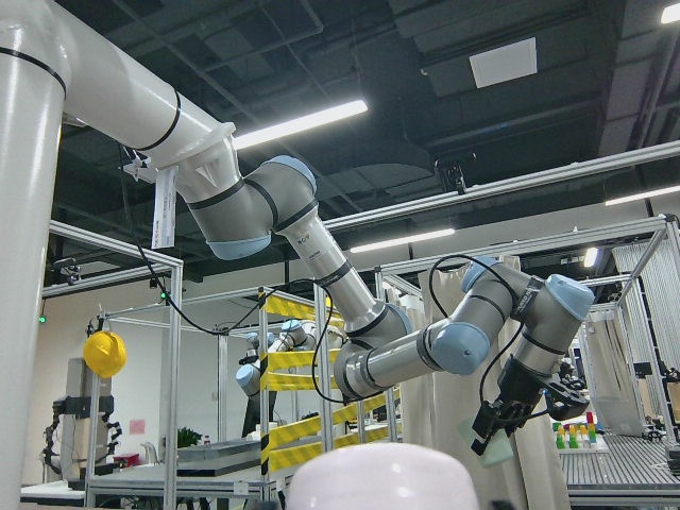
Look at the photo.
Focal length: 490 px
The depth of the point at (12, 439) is 47.2 cm.
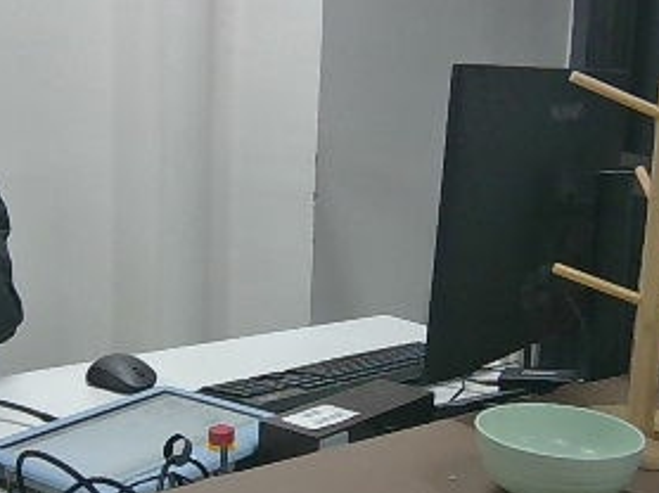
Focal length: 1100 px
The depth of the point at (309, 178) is 258.2 cm.
